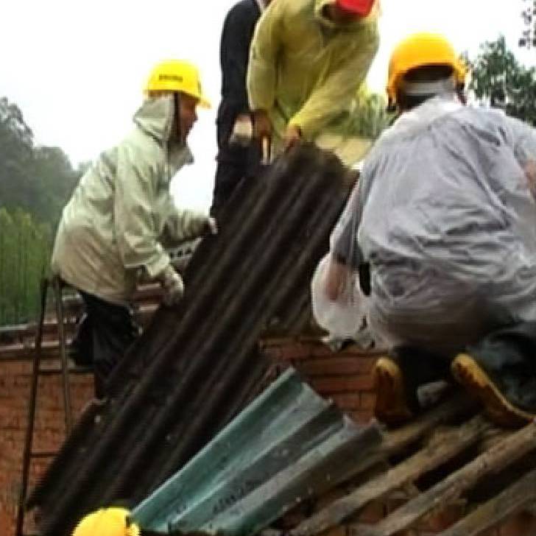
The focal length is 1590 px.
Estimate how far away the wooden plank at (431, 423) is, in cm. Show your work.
Edges: (381, 448), (469, 399)
True size ~ 26.6 cm
Size in the image = sqrt((469 - 381)**2 + (448 - 399)**2) = 101 px
Distance = focal length * true size / size in the image = 1590 * 26.6 / 101 = 418.8 cm
